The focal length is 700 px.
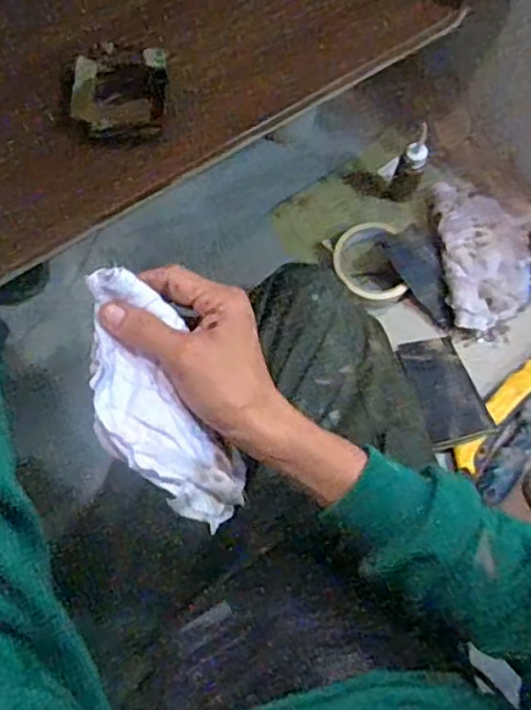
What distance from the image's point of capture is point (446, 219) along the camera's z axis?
32.31 inches

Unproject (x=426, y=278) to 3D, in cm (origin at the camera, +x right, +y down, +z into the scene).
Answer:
(18.2, -8.8, 81.0)

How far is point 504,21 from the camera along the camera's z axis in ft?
2.46

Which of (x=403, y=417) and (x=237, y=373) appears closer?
(x=237, y=373)

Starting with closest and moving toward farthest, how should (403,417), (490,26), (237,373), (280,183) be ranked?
(237,373), (403,417), (490,26), (280,183)

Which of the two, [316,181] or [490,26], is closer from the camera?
[490,26]

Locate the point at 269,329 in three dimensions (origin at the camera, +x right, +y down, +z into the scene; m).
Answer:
(0.003, -0.025, 0.677)

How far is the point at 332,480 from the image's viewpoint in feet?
1.43

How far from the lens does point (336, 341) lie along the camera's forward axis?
0.67 meters

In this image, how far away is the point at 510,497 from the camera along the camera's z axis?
73.2 cm

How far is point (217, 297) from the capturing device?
0.43 m

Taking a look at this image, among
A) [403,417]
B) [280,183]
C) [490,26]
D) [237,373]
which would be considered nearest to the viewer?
[237,373]

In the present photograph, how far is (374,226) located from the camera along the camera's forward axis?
2.690 feet

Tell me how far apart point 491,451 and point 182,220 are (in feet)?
1.43

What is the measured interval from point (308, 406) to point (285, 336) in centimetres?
7.4

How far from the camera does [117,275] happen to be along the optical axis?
1.381 ft

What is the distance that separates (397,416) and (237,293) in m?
0.26

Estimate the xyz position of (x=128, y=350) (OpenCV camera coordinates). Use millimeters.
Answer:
(-86, -3, 432)

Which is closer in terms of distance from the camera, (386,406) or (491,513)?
(491,513)

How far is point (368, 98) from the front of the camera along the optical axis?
85.6 centimetres

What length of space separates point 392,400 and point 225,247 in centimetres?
32.7

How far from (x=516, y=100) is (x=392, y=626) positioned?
58.9 centimetres
